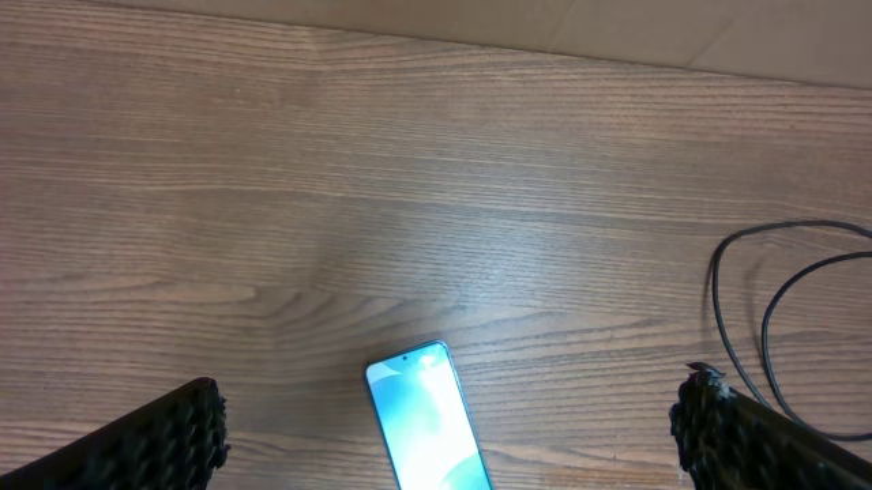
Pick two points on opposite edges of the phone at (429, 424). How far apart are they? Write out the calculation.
Physical span ~ 7.5 cm
Edge pixels: (385, 439), (468, 412)
Apparent span = sqrt((468 - 385)**2 + (439 - 412)**2) = 87 px
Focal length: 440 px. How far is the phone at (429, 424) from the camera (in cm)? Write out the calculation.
Distance = focal length * physical span / apparent span = 440 * 7.5 / 87 = 37.9 cm
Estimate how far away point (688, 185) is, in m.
0.441
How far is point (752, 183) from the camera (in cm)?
44.8
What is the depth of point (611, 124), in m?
0.442
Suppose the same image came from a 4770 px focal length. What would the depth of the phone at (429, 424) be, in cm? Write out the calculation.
Distance = focal length * physical span / apparent span = 4770 * 7.5 / 87 = 411.2 cm
